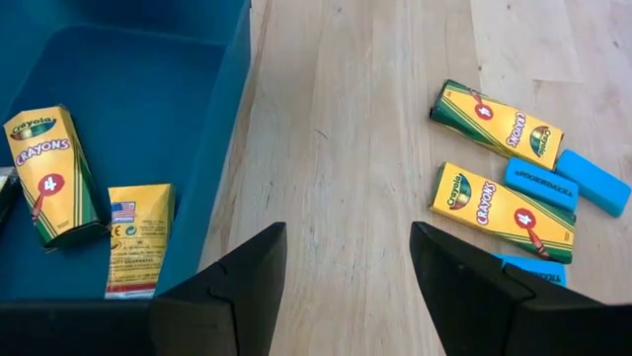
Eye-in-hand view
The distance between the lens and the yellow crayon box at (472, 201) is 9 inches.
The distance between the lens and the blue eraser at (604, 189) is 9 inches.
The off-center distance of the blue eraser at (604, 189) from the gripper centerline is 8 inches right.
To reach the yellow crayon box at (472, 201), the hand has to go right.
